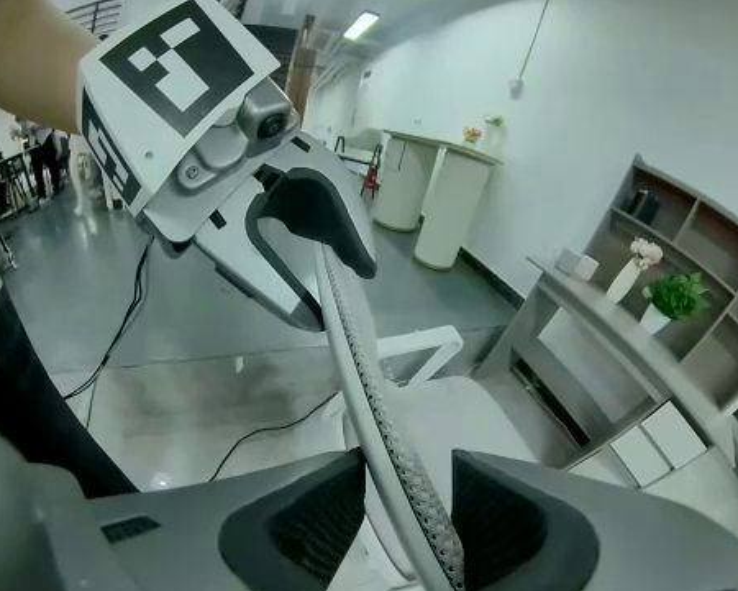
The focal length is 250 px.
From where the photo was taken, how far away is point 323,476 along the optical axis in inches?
2.81

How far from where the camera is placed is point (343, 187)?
0.563ft

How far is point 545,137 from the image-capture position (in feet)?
3.67

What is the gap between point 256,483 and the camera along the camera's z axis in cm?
6.1

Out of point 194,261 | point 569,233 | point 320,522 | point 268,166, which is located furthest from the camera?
point 194,261

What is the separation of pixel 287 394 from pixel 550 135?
6.236ft

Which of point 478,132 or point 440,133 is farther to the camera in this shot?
point 440,133

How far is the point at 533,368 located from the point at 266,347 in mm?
1148

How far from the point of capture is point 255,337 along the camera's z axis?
876 mm

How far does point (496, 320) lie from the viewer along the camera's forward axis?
1.22m

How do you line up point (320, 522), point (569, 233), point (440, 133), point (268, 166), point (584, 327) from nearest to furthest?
point (320, 522) < point (268, 166) < point (584, 327) < point (569, 233) < point (440, 133)

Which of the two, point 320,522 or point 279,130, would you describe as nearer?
point 320,522

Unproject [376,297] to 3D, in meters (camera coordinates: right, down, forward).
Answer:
(0.035, 0.011, 1.214)

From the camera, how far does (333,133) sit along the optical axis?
5113 millimetres

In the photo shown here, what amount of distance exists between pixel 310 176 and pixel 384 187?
200.9 centimetres

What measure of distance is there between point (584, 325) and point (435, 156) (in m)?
1.66

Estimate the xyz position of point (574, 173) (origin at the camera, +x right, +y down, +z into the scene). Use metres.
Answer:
(1.033, -0.690, 0.980)

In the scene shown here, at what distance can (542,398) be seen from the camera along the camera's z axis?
1118mm

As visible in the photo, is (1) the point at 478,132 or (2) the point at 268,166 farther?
(1) the point at 478,132

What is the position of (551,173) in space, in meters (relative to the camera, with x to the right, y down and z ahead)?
(0.984, -0.730, 1.110)

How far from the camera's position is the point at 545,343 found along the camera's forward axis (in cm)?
111.4

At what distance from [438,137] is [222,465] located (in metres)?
2.64

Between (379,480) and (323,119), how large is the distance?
6.37 metres
